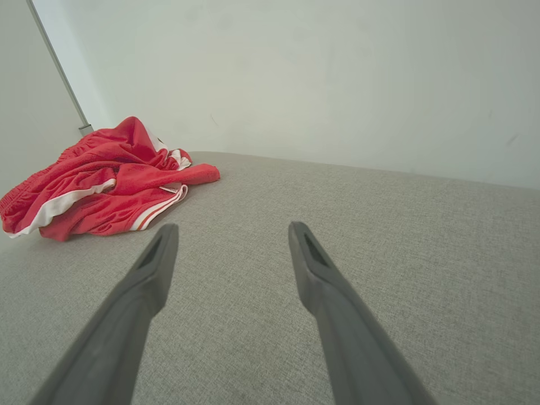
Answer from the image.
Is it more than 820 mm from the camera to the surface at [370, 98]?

no

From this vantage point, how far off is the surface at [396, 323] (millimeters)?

Its depth is about 176 mm.

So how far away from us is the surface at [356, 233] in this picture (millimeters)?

Around 256 mm.

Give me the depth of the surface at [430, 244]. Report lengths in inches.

Around 9.1 in.

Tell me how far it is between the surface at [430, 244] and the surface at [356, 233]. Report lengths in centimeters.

They're about 5.7 cm apart.

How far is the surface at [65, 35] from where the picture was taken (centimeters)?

The surface at [65, 35] sits about 81.6 cm away.

